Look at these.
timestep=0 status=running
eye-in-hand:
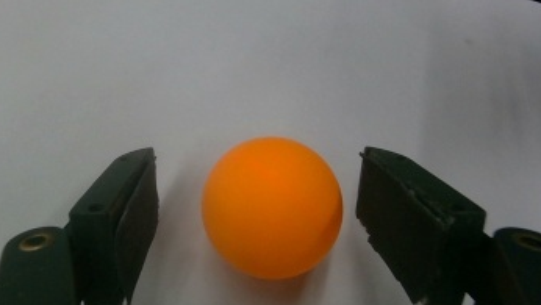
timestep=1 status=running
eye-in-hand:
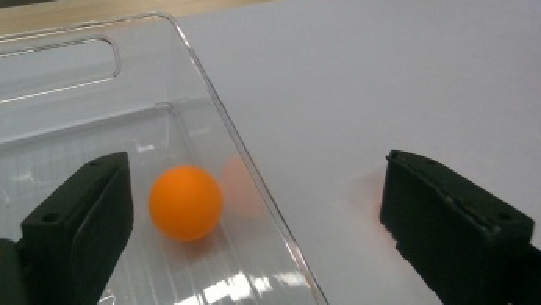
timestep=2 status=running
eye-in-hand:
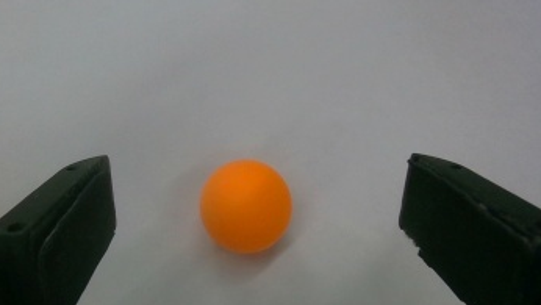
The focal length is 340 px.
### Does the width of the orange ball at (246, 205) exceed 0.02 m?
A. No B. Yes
B.

